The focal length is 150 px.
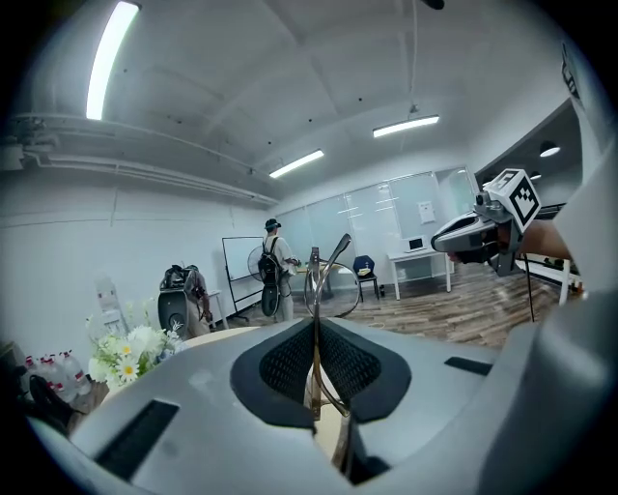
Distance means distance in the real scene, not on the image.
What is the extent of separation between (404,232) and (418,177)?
1315 mm

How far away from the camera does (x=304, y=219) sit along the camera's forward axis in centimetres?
381.2

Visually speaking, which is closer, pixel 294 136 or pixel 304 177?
pixel 294 136

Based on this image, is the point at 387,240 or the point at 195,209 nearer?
the point at 195,209

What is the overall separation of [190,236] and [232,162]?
1.81 m

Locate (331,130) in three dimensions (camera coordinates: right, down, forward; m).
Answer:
(0.399, -2.401, 2.508)

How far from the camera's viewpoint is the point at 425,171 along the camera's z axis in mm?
2563

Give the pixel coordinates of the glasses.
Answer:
(332, 289)

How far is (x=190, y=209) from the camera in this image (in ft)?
7.39

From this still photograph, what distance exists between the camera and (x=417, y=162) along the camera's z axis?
262.9 cm

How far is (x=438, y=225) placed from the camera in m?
2.54

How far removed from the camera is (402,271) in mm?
2860

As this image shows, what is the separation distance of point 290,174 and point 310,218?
145.5 cm

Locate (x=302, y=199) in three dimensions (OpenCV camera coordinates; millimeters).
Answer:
(-254, -1280, 3811)

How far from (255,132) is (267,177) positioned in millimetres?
1323

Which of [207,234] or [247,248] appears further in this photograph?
[247,248]

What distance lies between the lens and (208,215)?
2587mm

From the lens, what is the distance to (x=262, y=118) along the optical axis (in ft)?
6.81
